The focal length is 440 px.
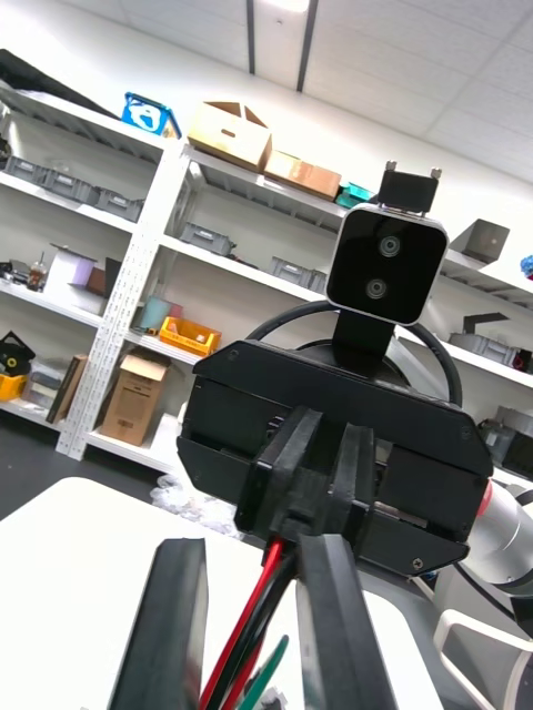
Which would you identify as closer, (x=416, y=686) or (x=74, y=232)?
(x=416, y=686)

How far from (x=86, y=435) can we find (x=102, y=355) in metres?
0.408

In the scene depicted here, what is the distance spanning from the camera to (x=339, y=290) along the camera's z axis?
198 millimetres

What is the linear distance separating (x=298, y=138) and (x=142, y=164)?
93.0 centimetres

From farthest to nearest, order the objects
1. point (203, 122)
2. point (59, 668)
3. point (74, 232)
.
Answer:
point (74, 232)
point (203, 122)
point (59, 668)

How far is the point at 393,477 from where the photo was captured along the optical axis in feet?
0.565

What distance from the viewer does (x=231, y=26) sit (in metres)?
2.240

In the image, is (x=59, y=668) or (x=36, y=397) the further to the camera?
(x=36, y=397)

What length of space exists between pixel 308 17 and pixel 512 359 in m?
1.981

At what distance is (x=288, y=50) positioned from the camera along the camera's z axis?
227.5 centimetres

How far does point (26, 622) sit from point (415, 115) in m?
2.773

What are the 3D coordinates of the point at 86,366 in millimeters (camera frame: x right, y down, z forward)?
(-873, 66, 2149)

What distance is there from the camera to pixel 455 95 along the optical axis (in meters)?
2.161

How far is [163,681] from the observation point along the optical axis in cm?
7.3

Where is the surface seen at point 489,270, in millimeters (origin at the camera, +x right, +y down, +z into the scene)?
(1177, -434, 2252)

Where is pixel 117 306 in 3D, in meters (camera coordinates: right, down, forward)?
(-0.710, -0.228, 2.125)

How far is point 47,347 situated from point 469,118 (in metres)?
2.648

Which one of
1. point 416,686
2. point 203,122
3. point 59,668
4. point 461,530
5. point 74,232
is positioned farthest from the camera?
point 74,232

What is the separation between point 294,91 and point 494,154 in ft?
4.029

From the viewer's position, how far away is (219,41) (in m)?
2.396

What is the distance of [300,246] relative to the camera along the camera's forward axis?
2528 mm

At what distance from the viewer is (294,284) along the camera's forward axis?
2168mm

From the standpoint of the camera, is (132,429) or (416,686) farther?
(132,429)
